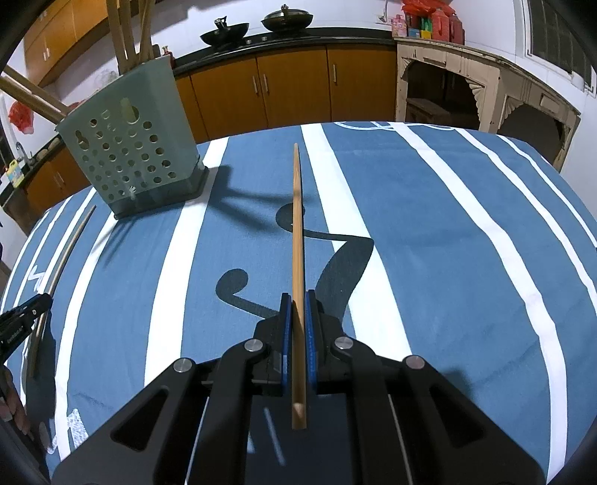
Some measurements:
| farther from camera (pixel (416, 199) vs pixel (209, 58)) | Pixel (209, 58) |
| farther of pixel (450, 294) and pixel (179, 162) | Pixel (179, 162) |
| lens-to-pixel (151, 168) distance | 18 cm |
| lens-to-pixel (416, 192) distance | 19 cm |
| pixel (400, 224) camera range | 16 cm |
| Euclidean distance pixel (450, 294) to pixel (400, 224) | 7 cm |
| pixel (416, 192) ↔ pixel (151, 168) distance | 25 cm |
